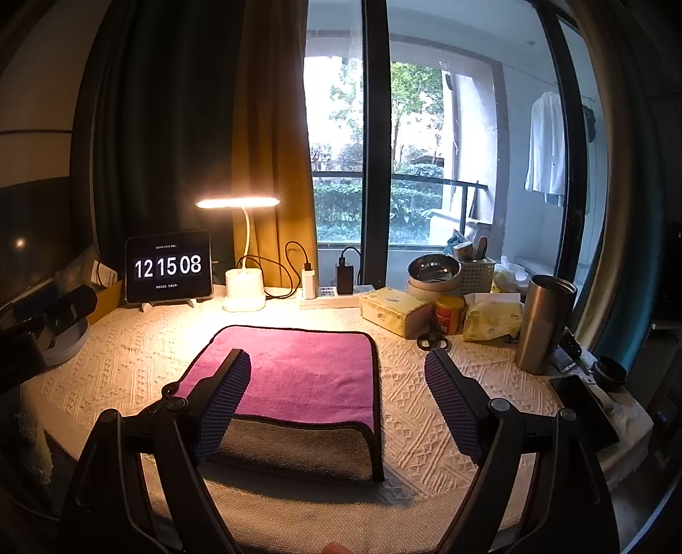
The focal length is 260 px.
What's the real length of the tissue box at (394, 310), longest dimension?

145 millimeters

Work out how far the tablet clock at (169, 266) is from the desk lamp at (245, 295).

222 millimeters

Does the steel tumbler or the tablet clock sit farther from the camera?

The tablet clock

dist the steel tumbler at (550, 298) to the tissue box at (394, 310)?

280 millimeters

